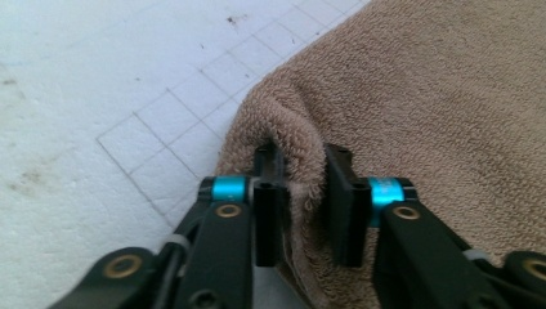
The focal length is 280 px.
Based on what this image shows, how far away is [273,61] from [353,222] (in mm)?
107

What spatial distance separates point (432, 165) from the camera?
12.3 centimetres

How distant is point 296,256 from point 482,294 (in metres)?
0.049

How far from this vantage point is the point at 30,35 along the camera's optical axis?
0.144m

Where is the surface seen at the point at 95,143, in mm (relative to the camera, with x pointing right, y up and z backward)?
(-77, 5, -121)

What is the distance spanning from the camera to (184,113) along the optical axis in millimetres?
132

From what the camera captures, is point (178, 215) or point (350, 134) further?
point (350, 134)

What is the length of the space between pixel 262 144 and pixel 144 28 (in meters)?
0.109

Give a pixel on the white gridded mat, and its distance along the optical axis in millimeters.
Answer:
(97, 83), 135 millimeters

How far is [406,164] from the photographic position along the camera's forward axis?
0.401 feet

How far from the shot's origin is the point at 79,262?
0.326ft

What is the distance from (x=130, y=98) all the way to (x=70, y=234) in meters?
0.064

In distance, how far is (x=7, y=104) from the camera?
125 mm

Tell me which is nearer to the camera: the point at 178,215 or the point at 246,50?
the point at 178,215

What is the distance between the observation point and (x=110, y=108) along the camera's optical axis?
0.129 meters

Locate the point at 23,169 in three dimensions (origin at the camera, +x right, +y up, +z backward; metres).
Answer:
(-0.101, -0.006, -0.112)

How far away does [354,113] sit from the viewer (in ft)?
0.453

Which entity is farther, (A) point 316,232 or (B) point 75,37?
(B) point 75,37
